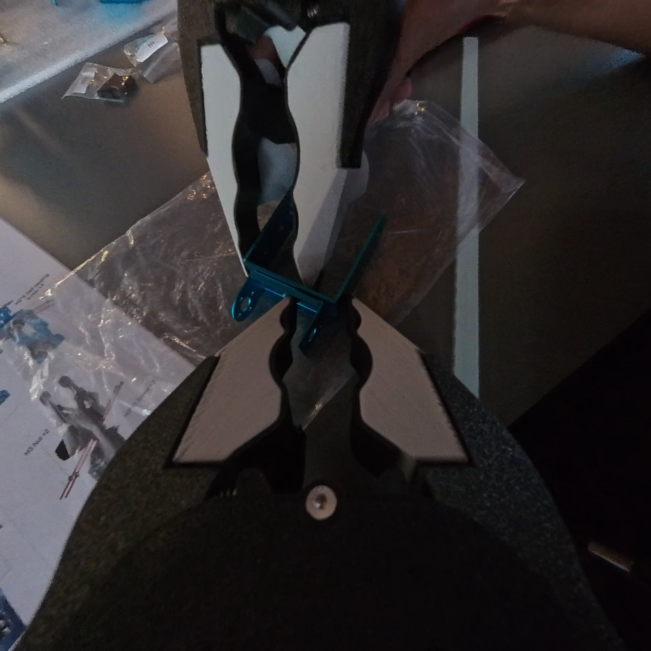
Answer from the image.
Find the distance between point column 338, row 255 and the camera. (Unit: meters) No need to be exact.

0.17 meters

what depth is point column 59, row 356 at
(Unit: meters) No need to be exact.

0.16 meters

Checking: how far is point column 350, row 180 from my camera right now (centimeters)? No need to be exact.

11 centimeters

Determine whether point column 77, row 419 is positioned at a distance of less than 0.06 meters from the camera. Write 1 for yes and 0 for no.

0

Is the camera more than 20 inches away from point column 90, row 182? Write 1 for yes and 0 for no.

0

